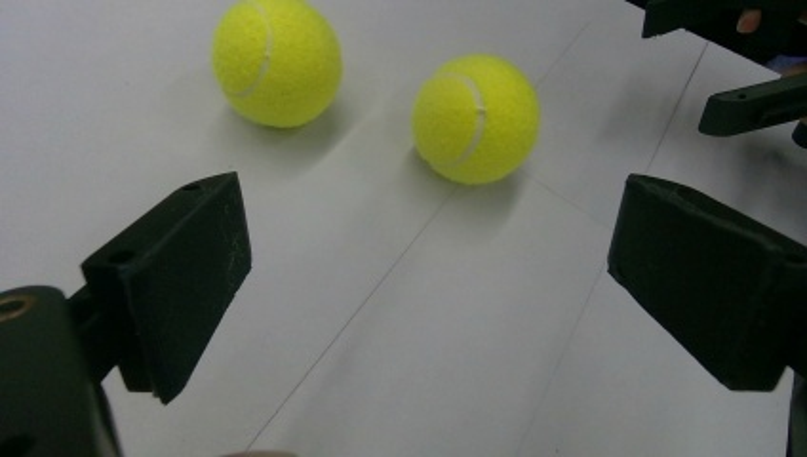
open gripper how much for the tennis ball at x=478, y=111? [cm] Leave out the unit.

6.3

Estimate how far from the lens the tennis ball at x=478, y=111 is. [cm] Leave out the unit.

19.0

